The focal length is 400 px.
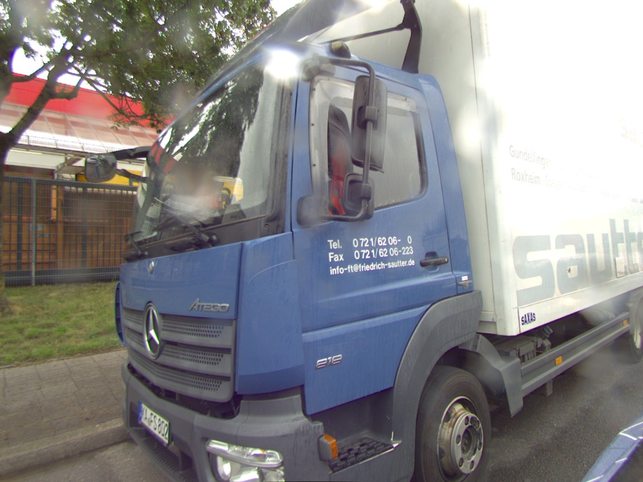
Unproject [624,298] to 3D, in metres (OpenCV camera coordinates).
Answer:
(3.56, 0.65, 4.79)

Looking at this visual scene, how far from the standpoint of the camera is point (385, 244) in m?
2.04

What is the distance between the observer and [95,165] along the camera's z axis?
292cm

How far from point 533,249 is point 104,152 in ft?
10.3

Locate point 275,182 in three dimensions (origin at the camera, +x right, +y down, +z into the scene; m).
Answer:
(-0.20, -0.24, 1.71)

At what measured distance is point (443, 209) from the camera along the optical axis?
2.45 meters

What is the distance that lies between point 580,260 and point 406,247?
1.98 metres

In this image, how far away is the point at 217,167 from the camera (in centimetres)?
376

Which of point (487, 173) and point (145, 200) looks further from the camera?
point (145, 200)

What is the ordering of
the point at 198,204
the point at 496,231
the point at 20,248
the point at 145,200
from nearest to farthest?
the point at 198,204 → the point at 496,231 → the point at 145,200 → the point at 20,248

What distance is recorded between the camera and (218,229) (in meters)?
1.81

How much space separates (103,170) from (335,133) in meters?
1.85

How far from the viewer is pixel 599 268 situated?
3.67 m

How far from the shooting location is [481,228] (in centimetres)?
270

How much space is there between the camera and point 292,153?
65.3 inches

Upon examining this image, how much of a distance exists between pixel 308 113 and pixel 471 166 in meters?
1.33

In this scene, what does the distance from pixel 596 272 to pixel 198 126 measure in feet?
11.9

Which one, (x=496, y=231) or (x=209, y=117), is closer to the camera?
(x=209, y=117)

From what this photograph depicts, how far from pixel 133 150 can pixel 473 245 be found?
271cm

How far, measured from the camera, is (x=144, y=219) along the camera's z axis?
333 centimetres

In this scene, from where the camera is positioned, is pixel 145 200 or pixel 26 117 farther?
pixel 26 117

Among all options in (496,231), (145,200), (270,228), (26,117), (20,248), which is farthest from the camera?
(20,248)

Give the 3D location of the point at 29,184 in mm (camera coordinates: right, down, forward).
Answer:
(-7059, -1306, 9443)
